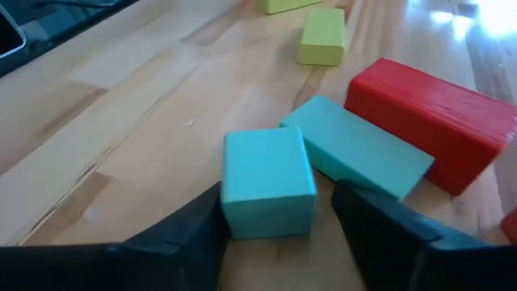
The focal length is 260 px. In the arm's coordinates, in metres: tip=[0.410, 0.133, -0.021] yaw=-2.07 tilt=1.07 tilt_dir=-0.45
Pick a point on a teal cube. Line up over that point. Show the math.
Teal cube: pixel (268, 185)
Where the gripper would land: (288, 190)
Error right in the picture ≈ -0.007 m
Error up in the picture ≈ -0.015 m
Picture right, in the arm's axes = (cos(yaw), sin(yaw)) = (cos(-2.07), sin(-2.07)) = (-0.479, -0.878)
Picture up, in the arm's axes = (-sin(yaw), cos(yaw)) = (0.878, -0.479)
Move = error right * picture right + error up * picture up = -0.007 * (-0.479, -0.878) + (-0.015) * (0.878, -0.479) = (-0.010, 0.013) m
Goal = tip + move = (0.410, 0.133) + (-0.010, 0.013) = (0.400, 0.146) m
Length of the move = sqrt((-0.010)^2 + 0.013^2) = 0.016 m
Already lined up (within 0.02 m)? 0.016 < 0.02, so yes
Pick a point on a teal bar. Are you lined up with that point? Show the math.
Teal bar: pixel (356, 158)
Where the gripper would land: (288, 190)
Error right in the picture ≈ 0.025 m
Error up in the picture ≈ 0.002 m
Picture right, in the arm's axes = (cos(yaw), sin(yaw)) = (cos(-2.07), sin(-2.07)) = (-0.479, -0.878)
Picture up, in the arm's axes = (-sin(yaw), cos(yaw)) = (0.878, -0.479)
Move = error right * picture right + error up * picture up = 0.025 * (-0.479, -0.878) + 0.002 * (0.878, -0.479) = (-0.010, -0.023) m
Goal = tip + move = (0.410, 0.133) + (-0.010, -0.023) = (0.400, 0.110) m
Length of the move = sqrt((-0.010)^2 + (-0.023)^2) = 0.025 m
Lined up (within 0.02 m)? 0.025 >= 0.02, so no
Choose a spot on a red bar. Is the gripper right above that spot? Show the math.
Red bar: pixel (430, 122)
Where the gripper would land: (288, 190)
Error right in the picture ≈ 0.051 m
Error up in the picture ≈ 0.009 m
Picture right, in the arm's axes = (cos(yaw), sin(yaw)) = (cos(-2.07), sin(-2.07)) = (-0.479, -0.878)
Picture up, in the arm's axes = (-sin(yaw), cos(yaw)) = (0.878, -0.479)
Move = error right * picture right + error up * picture up = 0.051 * (-0.479, -0.878) + 0.009 * (0.878, -0.479) = (-0.017, -0.049) m
Goal = tip + move = (0.410, 0.133) + (-0.017, -0.049) = (0.393, 0.084) m
Length of the move = sqrt((-0.017)^2 + (-0.049)^2) = 0.052 m
Lined up (within 0.02 m)? 0.052 >= 0.02, so no
